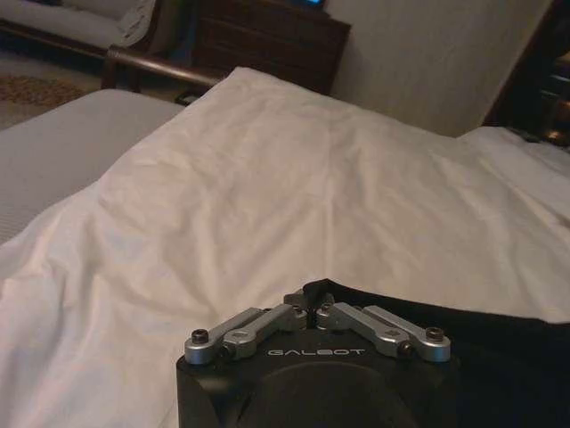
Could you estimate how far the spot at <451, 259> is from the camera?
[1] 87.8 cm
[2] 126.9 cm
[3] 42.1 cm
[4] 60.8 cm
[4]
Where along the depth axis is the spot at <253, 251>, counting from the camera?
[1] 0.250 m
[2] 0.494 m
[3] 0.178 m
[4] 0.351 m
[2]
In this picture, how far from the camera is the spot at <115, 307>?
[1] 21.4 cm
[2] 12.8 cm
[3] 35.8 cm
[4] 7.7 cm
[3]
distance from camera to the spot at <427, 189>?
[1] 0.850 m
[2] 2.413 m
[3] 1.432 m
[1]
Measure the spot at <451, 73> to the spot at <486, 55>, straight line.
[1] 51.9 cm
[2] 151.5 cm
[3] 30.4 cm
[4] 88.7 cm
[3]
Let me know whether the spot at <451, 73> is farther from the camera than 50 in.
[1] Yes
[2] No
[1]
